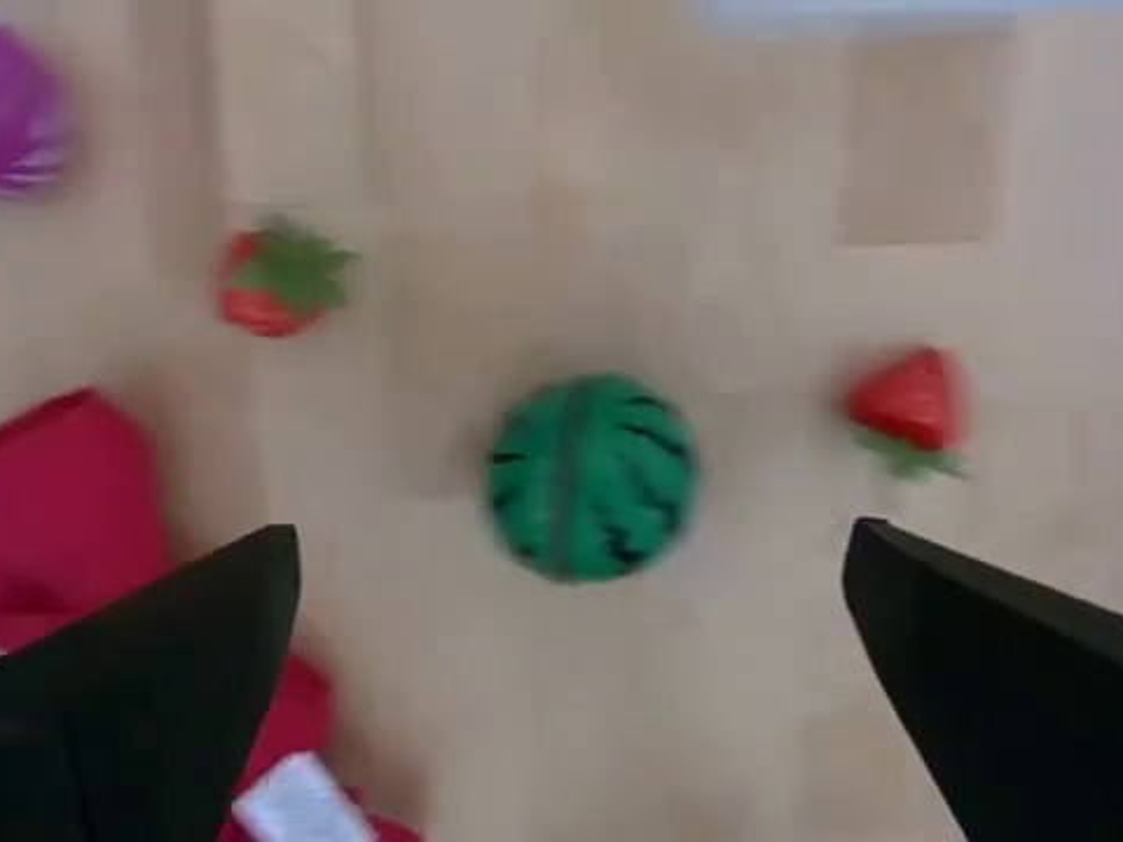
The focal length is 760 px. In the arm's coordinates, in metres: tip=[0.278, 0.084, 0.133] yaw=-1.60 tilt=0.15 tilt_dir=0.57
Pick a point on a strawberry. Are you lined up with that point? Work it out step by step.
Strawberry: at (908, 401)
Where the gripper would land: (567, 409)
Gap right in the image ≈ 0.100 m
Gap up in the image ≈ -0.001 m
Image right, in the arm's axes = (cos(yaw), sin(yaw)) = (cos(-1.60), sin(-1.60)) = (-0.029, -1.000)
Image up, in the arm's axes = (-sin(yaw), cos(yaw)) = (1.000, -0.029)
Move = gap right × image right + gap up × image up = 0.100 × (-0.029, -1.000) + (-0.001) × (1.000, -0.029) = (-0.004, -0.100) m
Goal = tip + move = (0.278, 0.084) + (-0.004, -0.100) = (0.274, -0.016) m
Distance to move = √((-0.004)² + (-0.100)²) = 0.100 m
Lined up (within 0.02 m)? 0.100 ≥ 0.02, so no
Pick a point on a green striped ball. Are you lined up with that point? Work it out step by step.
Green striped ball: at (590, 475)
Where the gripper would land: (567, 409)
Gap right in the image ≈ 0.006 m
Gap up in the image ≈ -0.017 m
Image right, in the arm's axes = (cos(yaw), sin(yaw)) = (cos(-1.60), sin(-1.60)) = (-0.029, -1.000)
Image up, in the arm's axes = (-sin(yaw), cos(yaw)) = (1.000, -0.029)
Move = gap right × image right + gap up × image up = 0.006 × (-0.029, -1.000) + (-0.017) × (1.000, -0.029) = (-0.017, -0.006) m
Goal = tip + move = (0.278, 0.084) + (-0.017, -0.006) = (0.261, 0.078) m
Distance to move = √((-0.017)² + (-0.006)²) = 0.018 m
Lined up (within 0.02 m)? 0.018 < 0.02, so yes
